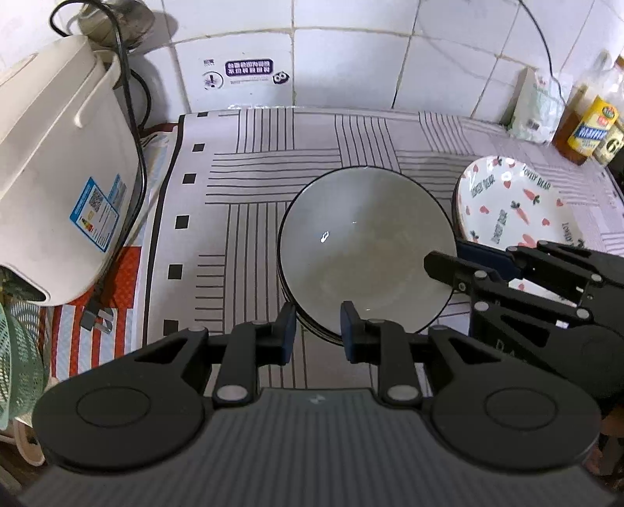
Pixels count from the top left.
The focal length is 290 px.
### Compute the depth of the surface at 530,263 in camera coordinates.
143 millimeters

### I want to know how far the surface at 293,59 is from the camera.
319 millimeters

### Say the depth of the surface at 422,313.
168 millimeters

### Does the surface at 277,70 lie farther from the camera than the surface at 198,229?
yep

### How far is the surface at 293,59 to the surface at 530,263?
341 millimeters

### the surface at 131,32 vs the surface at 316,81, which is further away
the surface at 316,81

